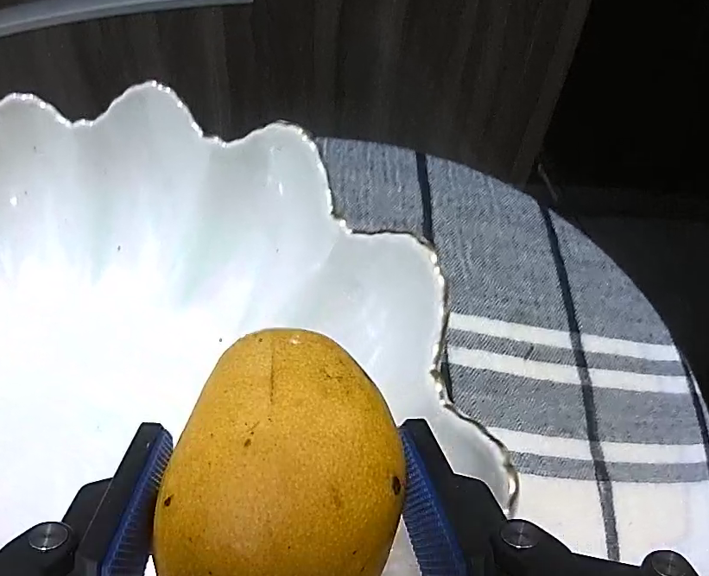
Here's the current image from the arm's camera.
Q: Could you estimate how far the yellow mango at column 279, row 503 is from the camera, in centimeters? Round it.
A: 8 centimetres.
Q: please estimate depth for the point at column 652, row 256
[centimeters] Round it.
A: 74 centimetres.
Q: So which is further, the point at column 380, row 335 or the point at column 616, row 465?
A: The point at column 616, row 465.
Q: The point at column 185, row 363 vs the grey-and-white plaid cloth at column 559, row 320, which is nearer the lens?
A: The point at column 185, row 363.
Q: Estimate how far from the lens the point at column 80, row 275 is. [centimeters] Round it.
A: 19 centimetres.
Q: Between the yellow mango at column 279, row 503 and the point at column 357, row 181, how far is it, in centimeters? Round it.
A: 20 centimetres.
